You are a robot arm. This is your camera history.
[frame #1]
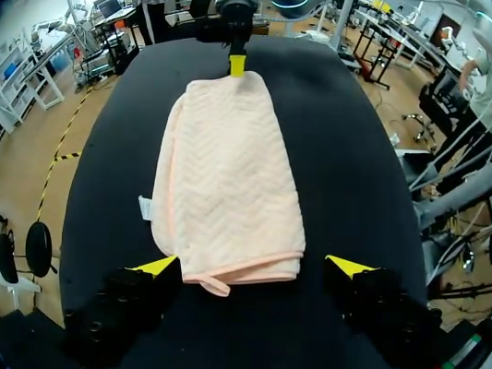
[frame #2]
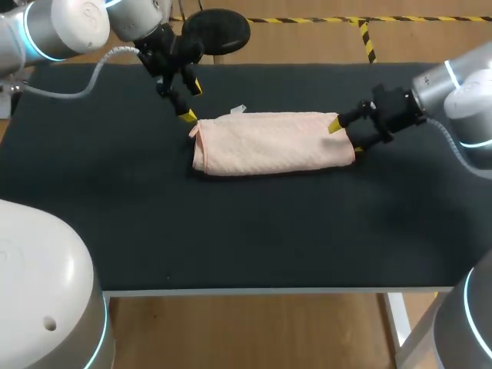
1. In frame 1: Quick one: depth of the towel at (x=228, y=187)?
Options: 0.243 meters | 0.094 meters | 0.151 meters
0.243 meters
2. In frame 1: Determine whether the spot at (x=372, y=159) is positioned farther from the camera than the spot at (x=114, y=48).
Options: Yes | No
No
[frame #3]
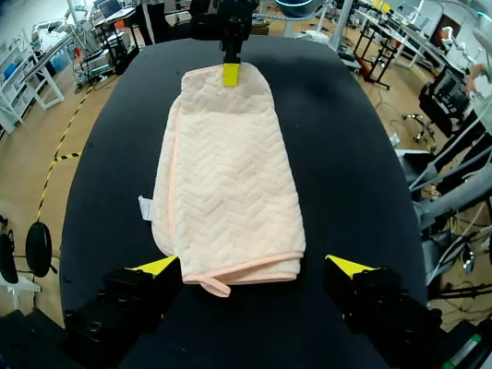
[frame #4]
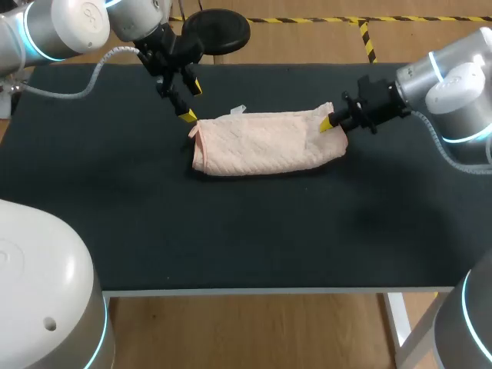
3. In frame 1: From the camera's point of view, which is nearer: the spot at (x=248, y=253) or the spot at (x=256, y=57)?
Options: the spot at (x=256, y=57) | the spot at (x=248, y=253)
the spot at (x=248, y=253)
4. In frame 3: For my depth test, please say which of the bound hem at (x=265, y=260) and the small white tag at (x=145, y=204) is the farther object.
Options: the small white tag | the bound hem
the small white tag
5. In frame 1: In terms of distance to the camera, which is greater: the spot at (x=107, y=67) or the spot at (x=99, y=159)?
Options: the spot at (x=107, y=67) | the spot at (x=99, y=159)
the spot at (x=107, y=67)
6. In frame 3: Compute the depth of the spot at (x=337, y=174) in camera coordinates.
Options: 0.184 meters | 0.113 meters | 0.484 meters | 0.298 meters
0.298 meters
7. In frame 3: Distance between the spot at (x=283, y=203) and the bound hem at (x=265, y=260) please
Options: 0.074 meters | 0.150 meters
0.074 meters
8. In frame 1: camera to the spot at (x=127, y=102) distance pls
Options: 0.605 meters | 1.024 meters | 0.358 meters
0.358 meters
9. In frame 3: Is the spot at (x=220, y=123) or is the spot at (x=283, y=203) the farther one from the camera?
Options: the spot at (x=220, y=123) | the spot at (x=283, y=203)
the spot at (x=220, y=123)
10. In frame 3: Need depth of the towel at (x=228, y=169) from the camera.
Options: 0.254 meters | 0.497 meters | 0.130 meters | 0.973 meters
0.254 meters
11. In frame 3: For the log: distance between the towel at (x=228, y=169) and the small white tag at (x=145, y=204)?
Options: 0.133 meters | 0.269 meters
0.133 meters
